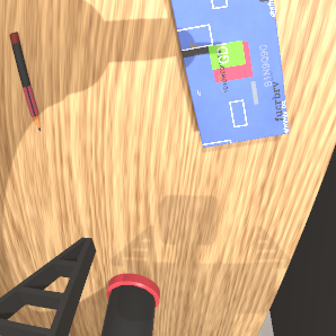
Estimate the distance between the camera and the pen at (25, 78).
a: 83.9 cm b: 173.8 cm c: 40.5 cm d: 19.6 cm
c
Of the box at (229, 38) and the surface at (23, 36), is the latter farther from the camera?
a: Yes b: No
a
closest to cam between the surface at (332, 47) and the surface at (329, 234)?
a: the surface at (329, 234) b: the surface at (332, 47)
b
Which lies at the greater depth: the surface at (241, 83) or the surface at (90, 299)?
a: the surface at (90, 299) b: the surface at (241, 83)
a
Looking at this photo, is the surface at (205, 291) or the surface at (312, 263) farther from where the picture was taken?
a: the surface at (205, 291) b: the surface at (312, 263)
b
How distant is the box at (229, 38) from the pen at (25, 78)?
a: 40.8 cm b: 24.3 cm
b
